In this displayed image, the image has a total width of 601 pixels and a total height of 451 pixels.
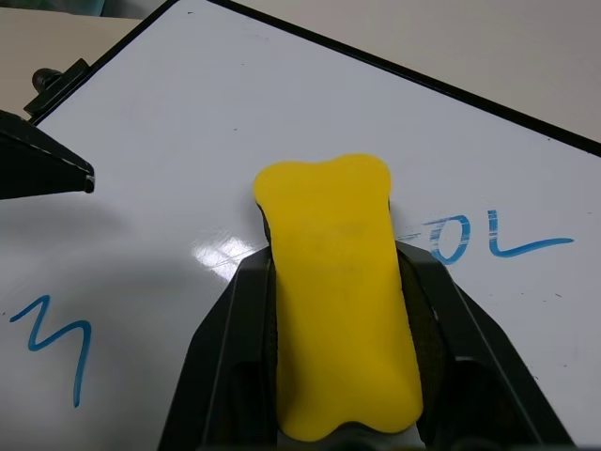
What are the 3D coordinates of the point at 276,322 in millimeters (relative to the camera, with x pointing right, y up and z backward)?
(-4, -22, -83)

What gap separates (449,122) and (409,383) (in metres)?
0.089

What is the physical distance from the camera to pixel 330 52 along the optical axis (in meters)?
0.145

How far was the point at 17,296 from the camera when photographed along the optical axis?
12.3cm

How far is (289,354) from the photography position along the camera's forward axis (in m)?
0.082

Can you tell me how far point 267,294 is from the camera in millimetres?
78

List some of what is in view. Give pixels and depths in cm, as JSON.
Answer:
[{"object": "drawings", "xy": [494, 240], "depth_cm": 11.0}, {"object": "eraser", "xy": [338, 300], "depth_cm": 8.5}]

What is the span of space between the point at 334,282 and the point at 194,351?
0.036m

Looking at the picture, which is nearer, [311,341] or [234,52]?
[311,341]

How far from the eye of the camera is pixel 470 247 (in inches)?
4.36

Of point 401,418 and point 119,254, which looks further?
point 119,254

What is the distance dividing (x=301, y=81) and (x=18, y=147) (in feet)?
0.311

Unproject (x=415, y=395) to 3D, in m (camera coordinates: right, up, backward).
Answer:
(0.024, -0.034, -0.074)

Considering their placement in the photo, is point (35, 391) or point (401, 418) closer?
point (401, 418)

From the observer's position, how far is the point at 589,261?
10.4cm

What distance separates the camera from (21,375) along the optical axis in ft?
0.372

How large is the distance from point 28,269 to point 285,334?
3.92 inches

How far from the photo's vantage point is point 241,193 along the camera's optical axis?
127 millimetres
